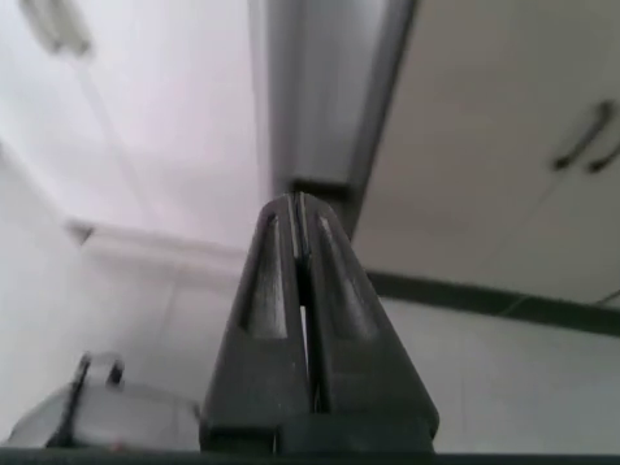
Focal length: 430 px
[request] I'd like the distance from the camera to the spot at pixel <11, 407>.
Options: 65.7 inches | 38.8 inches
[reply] 38.8 inches
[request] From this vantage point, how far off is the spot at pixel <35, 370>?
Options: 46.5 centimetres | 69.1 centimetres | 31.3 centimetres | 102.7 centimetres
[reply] 102.7 centimetres
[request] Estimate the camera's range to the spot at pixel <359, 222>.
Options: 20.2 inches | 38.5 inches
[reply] 38.5 inches
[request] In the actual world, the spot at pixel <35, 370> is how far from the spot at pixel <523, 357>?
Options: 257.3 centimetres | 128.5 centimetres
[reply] 128.5 centimetres
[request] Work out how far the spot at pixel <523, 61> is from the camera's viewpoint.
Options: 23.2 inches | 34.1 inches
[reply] 23.2 inches
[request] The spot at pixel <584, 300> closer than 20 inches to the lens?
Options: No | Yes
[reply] No
